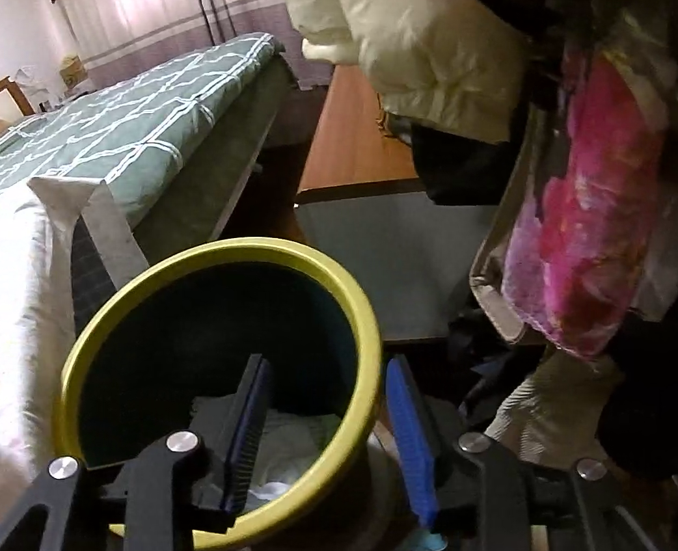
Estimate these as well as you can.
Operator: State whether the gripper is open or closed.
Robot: The gripper is open.
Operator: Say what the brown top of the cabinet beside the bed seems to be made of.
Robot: Wood or wood laminate
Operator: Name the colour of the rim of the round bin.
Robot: Yellow
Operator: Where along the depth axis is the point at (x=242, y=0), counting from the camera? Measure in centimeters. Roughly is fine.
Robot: 232 centimetres
